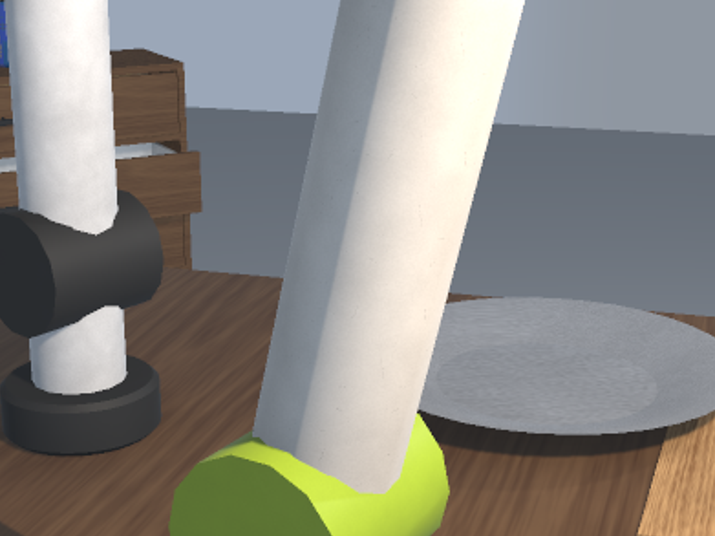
Say which is nearer to the lens: the spot at pixel (320, 471) or the spot at pixel (441, 430). spot at pixel (320, 471)
Let me know the depth of the plate at (573, 368). [mm] 981
is the spot at pixel (13, 401) closer than 1000 mm to the camera yes
What's the camera's distance to the spot at pixel (341, 357) (mm)? 472
Estimate the distance from the camera to the spot at pixel (103, 289). [mm] 839
Compute the norm of the vector from the spot at pixel (341, 357) to the plate at (573, 368). [mm] 535
Tell me the distance between the spot at pixel (13, 401) and the spot at pixel (441, 430). [mm] 275
In this picture, how far from the camera is the spot at pixel (595, 489) (mm)? 810
